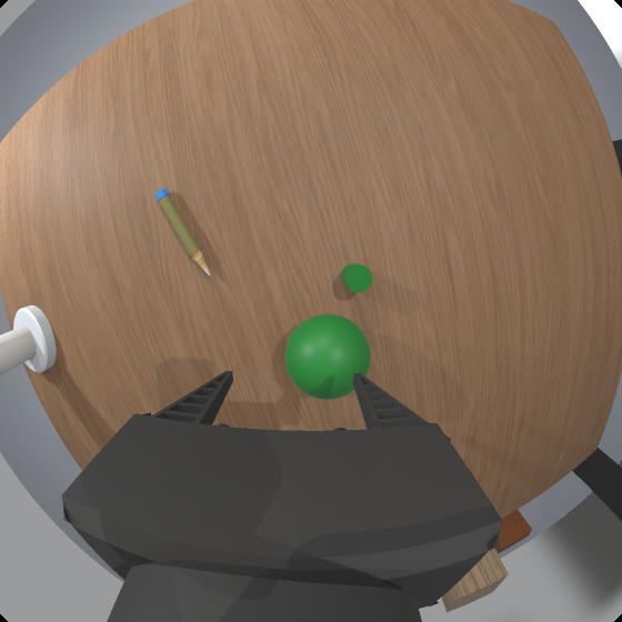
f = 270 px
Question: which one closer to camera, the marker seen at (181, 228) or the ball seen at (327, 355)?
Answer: The ball.

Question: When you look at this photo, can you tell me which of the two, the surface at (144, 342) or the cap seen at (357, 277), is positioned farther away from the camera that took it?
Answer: The surface at (144, 342).

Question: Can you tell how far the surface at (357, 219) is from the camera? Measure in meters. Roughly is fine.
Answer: ~0.22 m.

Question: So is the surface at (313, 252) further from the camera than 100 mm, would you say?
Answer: Yes.

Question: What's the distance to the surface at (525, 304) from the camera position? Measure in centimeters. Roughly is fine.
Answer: ~24 cm.

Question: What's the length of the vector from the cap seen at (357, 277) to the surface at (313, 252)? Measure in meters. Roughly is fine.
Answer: ~0.04 m.

